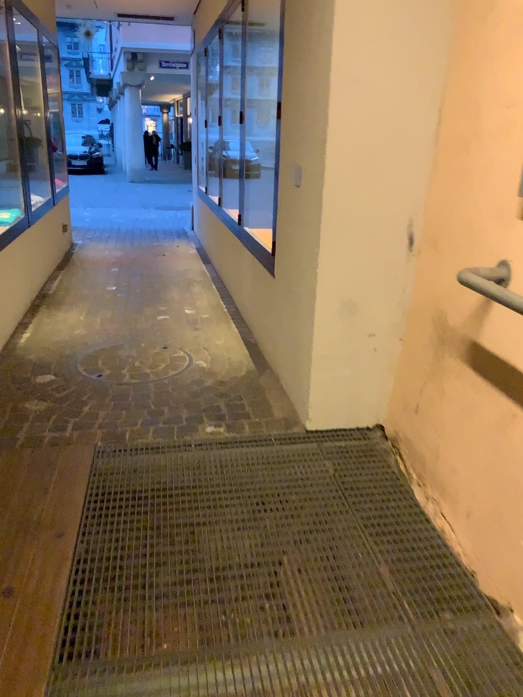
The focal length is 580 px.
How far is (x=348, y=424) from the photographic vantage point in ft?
8.63

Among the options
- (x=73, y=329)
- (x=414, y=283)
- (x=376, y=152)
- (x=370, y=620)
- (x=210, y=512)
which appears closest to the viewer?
(x=370, y=620)

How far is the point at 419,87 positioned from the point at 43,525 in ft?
6.77

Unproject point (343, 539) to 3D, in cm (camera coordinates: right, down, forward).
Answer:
(27, 66, 190)

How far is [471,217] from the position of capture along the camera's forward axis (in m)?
1.98

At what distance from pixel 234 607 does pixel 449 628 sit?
1.94 ft

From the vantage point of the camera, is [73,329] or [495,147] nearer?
[495,147]

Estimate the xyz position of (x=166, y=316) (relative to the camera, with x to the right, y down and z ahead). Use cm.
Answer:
(-67, -18, 412)

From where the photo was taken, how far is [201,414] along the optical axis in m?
2.72

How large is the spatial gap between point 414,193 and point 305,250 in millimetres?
502

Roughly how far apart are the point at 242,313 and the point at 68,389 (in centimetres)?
158

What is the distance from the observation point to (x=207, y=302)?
178 inches

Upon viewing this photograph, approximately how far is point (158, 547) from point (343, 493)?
0.72 metres

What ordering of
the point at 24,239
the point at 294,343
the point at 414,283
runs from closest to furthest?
the point at 414,283, the point at 294,343, the point at 24,239

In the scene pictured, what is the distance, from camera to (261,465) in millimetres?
2342

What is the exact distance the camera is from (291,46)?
2.60m

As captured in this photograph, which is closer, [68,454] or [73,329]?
[68,454]

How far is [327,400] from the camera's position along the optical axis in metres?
2.56

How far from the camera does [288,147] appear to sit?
2576 millimetres

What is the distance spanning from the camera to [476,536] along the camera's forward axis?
185cm

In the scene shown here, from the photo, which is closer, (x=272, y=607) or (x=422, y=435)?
(x=272, y=607)

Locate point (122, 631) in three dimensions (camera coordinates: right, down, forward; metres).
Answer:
(-0.37, 0.78, 1.54)

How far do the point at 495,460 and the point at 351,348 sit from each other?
88 cm
